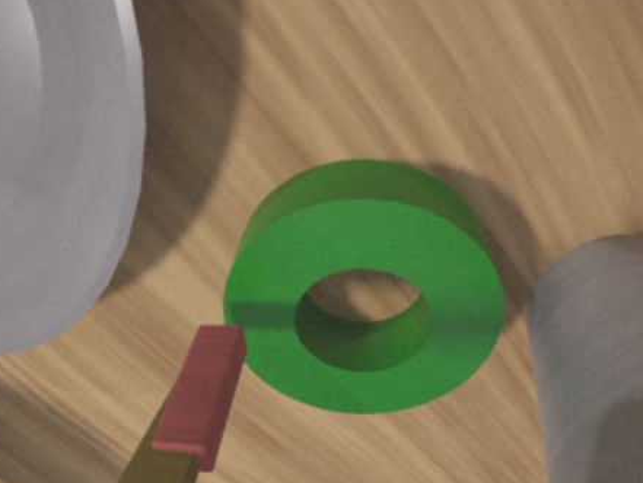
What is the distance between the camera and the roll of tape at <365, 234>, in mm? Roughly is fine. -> about 113mm
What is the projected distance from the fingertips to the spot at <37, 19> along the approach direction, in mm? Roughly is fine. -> about 18mm
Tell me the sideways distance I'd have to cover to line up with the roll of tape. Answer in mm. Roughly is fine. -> 15mm to the left
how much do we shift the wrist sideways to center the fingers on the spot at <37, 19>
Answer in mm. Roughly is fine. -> 86mm to the left
